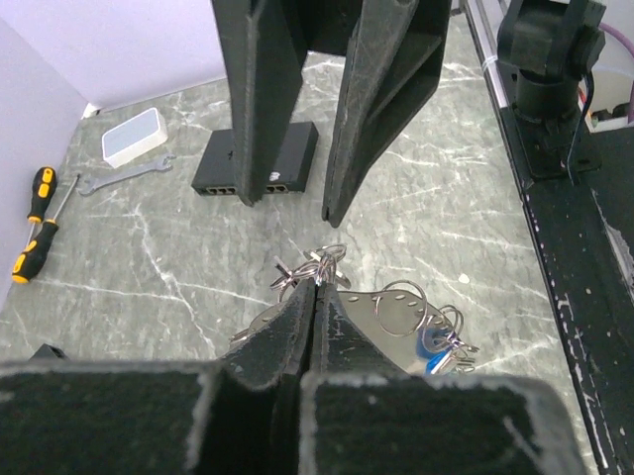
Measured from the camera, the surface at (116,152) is 27.3 in away.
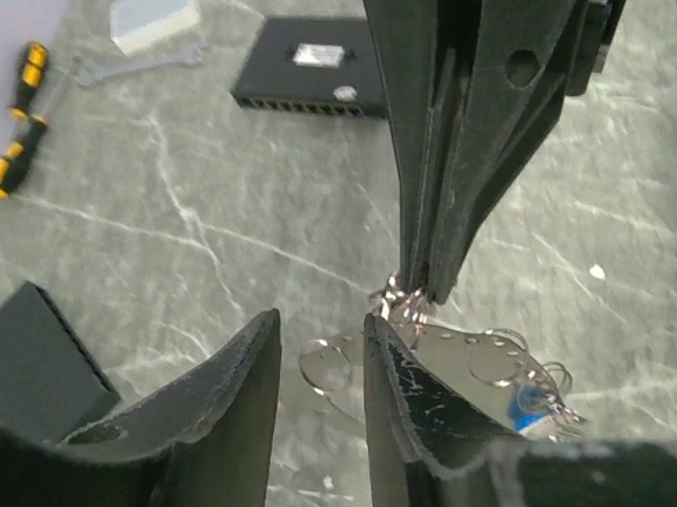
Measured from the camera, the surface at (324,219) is 20.4 in away.
